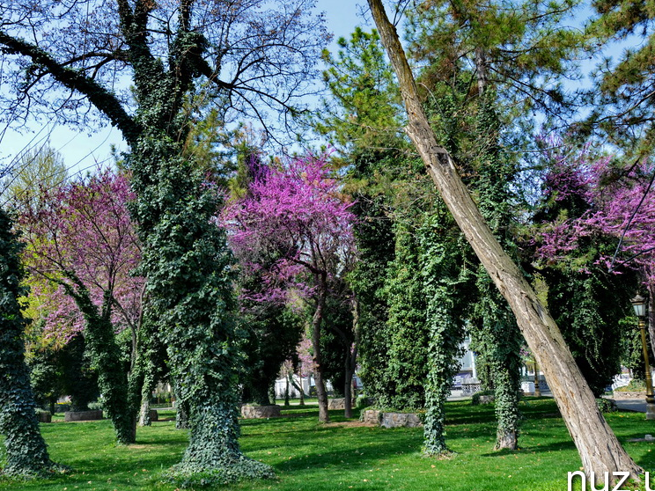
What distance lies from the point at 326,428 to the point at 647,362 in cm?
973

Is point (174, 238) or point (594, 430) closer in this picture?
point (594, 430)

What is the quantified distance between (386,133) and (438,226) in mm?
2497

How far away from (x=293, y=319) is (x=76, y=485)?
13793 millimetres

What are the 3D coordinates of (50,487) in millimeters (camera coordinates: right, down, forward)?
(-4342, 3789, 8487)

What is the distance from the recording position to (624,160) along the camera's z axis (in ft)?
38.3

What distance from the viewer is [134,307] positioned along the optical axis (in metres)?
21.4

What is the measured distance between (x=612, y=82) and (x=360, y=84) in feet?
41.7

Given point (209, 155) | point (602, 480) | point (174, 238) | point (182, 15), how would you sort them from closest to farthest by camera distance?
1. point (602, 480)
2. point (174, 238)
3. point (182, 15)
4. point (209, 155)

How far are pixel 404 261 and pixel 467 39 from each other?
640 cm

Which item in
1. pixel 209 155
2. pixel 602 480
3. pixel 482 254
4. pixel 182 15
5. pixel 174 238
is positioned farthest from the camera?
pixel 209 155

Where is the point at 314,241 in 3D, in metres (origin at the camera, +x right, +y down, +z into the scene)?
(-0.44, -0.13, 18.73)

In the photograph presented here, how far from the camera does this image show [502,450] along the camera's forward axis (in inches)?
429

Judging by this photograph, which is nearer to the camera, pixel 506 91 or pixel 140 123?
pixel 140 123

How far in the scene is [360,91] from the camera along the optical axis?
72.4ft

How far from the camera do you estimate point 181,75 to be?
11.3 m

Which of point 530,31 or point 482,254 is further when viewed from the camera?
point 530,31

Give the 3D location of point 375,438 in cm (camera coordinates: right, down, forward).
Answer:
(121, 491, 1401)

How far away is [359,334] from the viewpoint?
1895cm

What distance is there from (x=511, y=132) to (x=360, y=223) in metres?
6.94

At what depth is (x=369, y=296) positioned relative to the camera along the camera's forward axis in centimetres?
1834

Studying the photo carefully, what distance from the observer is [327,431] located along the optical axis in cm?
1610

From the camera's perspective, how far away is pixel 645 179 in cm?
1560
